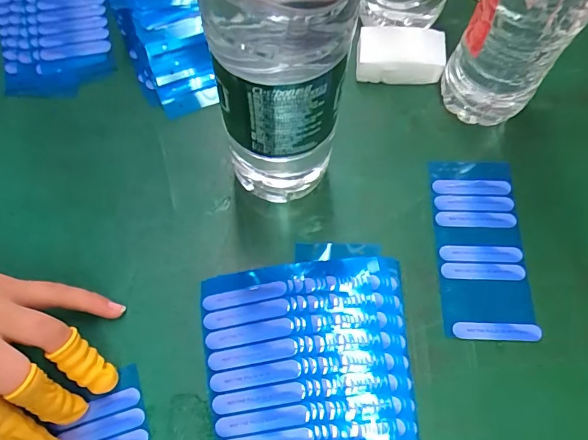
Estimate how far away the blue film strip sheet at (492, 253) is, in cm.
27.3
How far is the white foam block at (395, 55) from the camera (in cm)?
31.2
